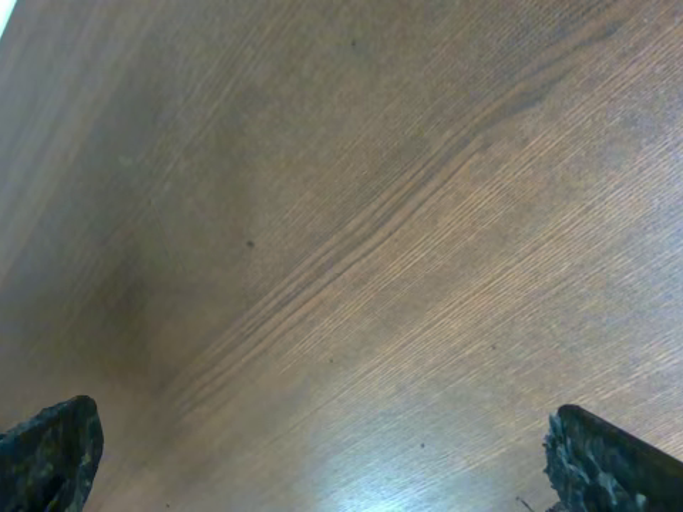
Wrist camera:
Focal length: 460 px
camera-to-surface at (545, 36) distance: 29.1 centimetres
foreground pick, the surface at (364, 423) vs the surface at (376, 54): the surface at (376, 54)
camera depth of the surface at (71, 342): 50.4 centimetres
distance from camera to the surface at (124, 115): 42.2 centimetres
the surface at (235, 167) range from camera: 38.8 centimetres
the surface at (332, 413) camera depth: 39.8 centimetres
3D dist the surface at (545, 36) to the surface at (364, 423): 31.4 centimetres
